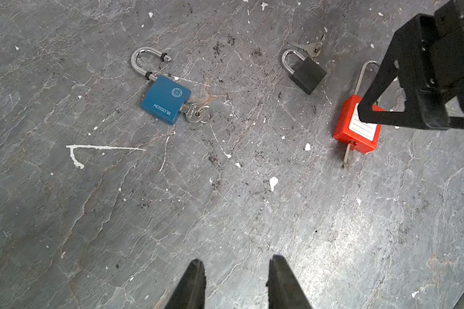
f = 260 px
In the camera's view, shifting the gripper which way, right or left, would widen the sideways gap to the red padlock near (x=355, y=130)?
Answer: left
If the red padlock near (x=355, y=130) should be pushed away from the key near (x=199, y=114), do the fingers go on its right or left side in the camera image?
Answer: left
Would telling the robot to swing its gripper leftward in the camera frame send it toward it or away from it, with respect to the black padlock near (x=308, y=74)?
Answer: away from it
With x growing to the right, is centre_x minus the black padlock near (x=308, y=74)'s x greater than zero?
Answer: no
